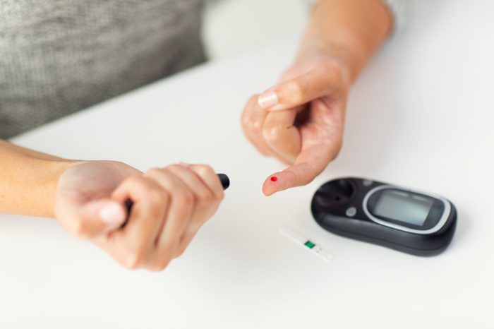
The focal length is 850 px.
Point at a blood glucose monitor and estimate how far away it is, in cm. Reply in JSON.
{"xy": [386, 215], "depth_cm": 53.9}
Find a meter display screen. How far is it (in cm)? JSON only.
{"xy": [403, 207], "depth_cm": 54.4}
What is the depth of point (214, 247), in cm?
55.2
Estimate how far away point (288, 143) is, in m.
0.589
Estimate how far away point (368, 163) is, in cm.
60.4
